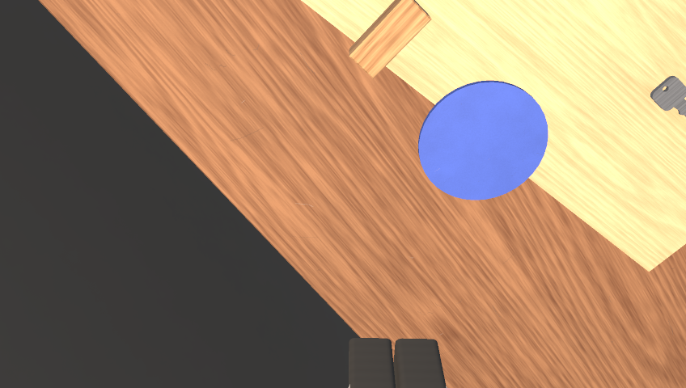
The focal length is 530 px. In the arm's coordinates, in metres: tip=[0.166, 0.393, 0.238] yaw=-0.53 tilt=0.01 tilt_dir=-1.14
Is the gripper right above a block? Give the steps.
Block: at (388, 35)
Spot straight below the gripper: (361, 48)
Offset right in the picture ≈ 0.017 m
Offset up in the picture ≈ 0.007 m
Picture right, in the arm's axes = (cos(yaw), sin(yaw)) = (cos(-0.53), sin(-0.53)) = (0.863, -0.506)
Picture up, in the arm's axes = (-sin(yaw), cos(yaw)) = (0.506, 0.863)
Move = offset right · picture right + offset up · picture up = 0.017 · (0.863, -0.506) + 0.007 · (0.506, 0.863) = (0.018, -0.003) m
New position = tip + move = (0.166, 0.393) + (0.018, -0.003) = (0.184, 0.390) m
Distance to move = √(0.018² + (-0.003)²) = 0.018 m
Lined up (within 0.02 m)? 0.018 < 0.02, so yes
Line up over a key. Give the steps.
Key: at (671, 94)
Spot straight below the gripper: (361, 48)
Offset right in the picture ≈ 0.214 m
Offset up in the picture ≈ -0.033 m
Picture right, in the arm's axes = (cos(yaw), sin(yaw)) = (cos(-0.53), sin(-0.53)) = (0.863, -0.506)
Picture up, in the arm's axes = (-sin(yaw), cos(yaw)) = (0.506, 0.863)
Move = offset right · picture right + offset up · picture up = 0.214 · (0.863, -0.506) + (-0.033) · (0.506, 0.863) = (0.168, -0.137) m
New position = tip + move = (0.166, 0.393) + (0.168, -0.137) = (0.334, 0.256) m
Distance to move = √(0.168² + (-0.137)²) = 0.217 m
Lined up before moving (within 0.02 m)? 0.217 ≥ 0.02, so no
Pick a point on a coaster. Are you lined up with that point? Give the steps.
Coaster: at (483, 140)
Spot straight below the gripper: (361, 48)
Offset right in the picture ≈ 0.090 m
Offset up in the picture ≈ -0.068 m
Picture right, in the arm's axes = (cos(yaw), sin(yaw)) = (cos(-0.53), sin(-0.53)) = (0.863, -0.506)
Picture up, in the arm's axes = (-sin(yaw), cos(yaw)) = (0.506, 0.863)
Move = offset right · picture right + offset up · picture up = 0.090 · (0.863, -0.506) + (-0.068) · (0.506, 0.863) = (0.043, -0.104) m
New position = tip + move = (0.166, 0.393) + (0.043, -0.104) = (0.209, 0.289) m
Distance to move = √(0.043² + (-0.104)²) = 0.113 m
Lined up (within 0.02 m)? 0.113 ≥ 0.02, so no
